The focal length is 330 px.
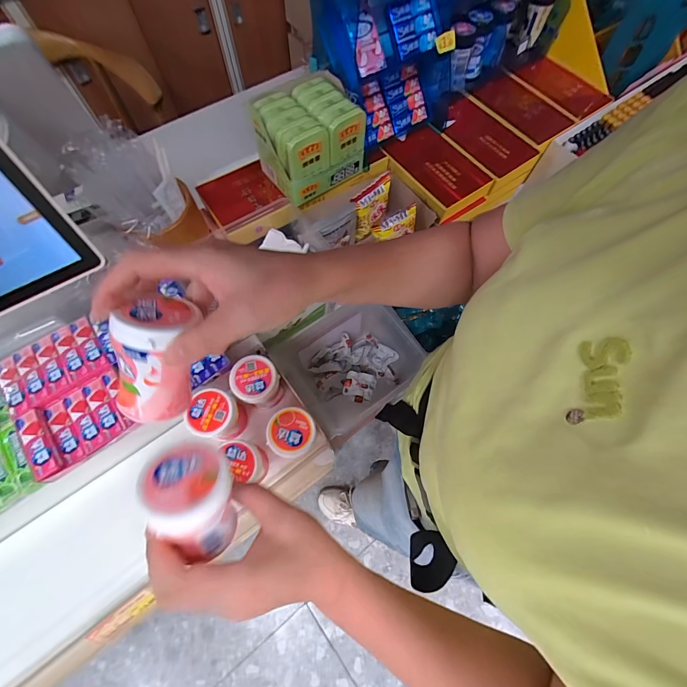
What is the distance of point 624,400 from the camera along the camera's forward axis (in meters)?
0.157

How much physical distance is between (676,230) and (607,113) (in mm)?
672

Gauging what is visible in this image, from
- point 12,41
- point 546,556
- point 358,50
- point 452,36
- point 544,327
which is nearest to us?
point 546,556

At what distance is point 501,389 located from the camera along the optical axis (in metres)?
0.218

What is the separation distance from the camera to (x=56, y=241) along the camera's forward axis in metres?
0.323

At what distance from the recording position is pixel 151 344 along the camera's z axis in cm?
20.5

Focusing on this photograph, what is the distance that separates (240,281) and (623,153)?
0.243 meters

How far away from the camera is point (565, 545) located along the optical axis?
0.506 feet

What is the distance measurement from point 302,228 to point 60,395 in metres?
0.366

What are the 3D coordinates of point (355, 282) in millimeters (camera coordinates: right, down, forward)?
(9, -48, 258)

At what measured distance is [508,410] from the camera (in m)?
0.210

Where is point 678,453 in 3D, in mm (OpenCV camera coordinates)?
(134, 44, 131)

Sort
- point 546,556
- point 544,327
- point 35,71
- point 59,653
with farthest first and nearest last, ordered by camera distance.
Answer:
point 59,653
point 35,71
point 544,327
point 546,556

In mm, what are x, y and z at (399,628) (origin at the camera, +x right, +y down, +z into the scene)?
(43, 218, 251)

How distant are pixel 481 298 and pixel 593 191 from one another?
0.307 ft

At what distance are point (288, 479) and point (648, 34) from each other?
0.968 metres

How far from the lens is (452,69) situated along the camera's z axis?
552mm

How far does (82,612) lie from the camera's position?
360 mm

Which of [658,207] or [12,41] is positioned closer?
[658,207]

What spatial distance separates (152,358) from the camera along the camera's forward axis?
21.2 centimetres

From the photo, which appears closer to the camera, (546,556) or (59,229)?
(546,556)

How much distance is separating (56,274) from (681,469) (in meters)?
0.492

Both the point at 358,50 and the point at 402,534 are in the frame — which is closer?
the point at 358,50
